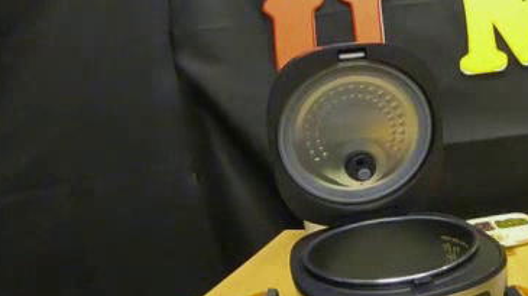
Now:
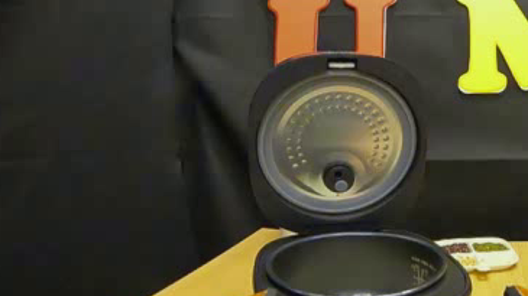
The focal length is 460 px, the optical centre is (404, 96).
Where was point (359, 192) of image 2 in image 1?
[382, 179]
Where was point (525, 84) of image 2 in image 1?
[526, 59]
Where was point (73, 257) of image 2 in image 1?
[102, 279]
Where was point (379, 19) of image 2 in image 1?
[375, 11]
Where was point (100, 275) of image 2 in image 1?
[131, 293]
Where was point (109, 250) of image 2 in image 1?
[137, 268]
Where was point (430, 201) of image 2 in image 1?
[448, 185]
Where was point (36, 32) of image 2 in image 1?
[38, 59]
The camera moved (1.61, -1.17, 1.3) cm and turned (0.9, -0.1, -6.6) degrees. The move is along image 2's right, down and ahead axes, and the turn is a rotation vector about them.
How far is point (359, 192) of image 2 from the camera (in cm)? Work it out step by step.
Same point in image 1: (382, 179)
Lens distortion: too large to triangulate
Estimated depth ≈ 55.8 cm
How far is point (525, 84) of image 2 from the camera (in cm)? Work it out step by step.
Same point in image 1: (526, 59)
Lens distortion: too large to triangulate
Estimated depth ≈ 104.0 cm
